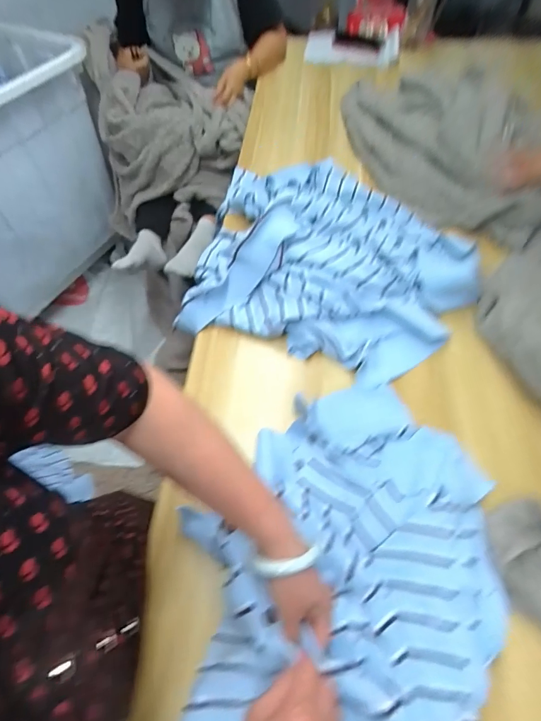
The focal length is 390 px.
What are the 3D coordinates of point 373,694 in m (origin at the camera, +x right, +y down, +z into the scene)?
(0.092, 0.296, 0.343)

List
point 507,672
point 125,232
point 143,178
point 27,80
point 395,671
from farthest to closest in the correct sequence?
point 125,232 → point 143,178 → point 27,80 → point 507,672 → point 395,671

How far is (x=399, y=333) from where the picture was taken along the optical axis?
2.237 ft

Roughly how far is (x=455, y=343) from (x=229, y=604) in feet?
1.761

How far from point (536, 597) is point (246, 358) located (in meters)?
0.525

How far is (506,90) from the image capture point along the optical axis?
31.18 inches

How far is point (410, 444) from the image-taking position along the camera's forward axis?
1.858 feet

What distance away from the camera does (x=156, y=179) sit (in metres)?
1.172

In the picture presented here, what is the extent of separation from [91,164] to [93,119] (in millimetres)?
164

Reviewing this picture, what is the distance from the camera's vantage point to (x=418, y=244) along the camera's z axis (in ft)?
2.523

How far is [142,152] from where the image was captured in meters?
1.139

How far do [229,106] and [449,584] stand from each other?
1189 millimetres

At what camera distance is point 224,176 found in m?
1.170

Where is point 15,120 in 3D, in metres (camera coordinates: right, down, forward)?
(-0.724, -0.681, 1.098)

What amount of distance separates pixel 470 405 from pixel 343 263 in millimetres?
332

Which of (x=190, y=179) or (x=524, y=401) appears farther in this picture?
(x=190, y=179)

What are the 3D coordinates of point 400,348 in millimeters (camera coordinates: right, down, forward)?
(226, -20, 670)

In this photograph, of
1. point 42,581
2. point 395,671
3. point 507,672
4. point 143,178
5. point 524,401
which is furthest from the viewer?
point 143,178

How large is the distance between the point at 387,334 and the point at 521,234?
376 mm

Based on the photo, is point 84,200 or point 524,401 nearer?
point 524,401

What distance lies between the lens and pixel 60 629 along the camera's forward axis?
22.2cm

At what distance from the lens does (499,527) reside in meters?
0.479

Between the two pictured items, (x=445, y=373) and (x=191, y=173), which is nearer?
(x=445, y=373)
